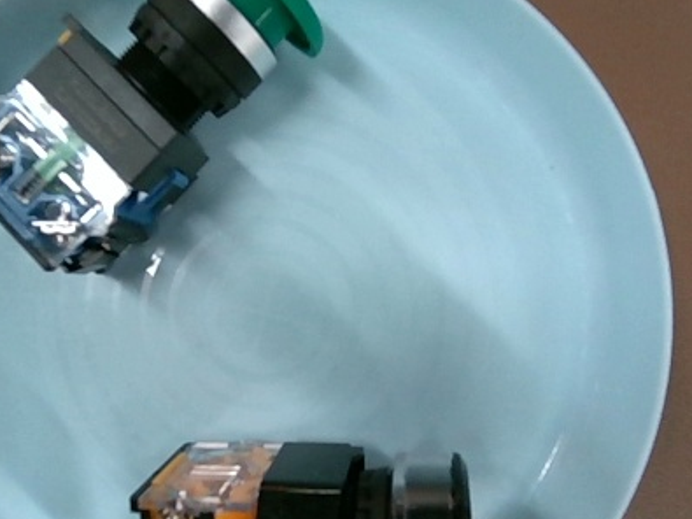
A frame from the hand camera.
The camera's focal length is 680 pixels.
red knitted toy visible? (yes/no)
No.
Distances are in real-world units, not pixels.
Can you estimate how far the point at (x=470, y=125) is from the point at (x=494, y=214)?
0.023 meters.
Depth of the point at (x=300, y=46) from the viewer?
0.156 meters.
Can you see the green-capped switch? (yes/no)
Yes.
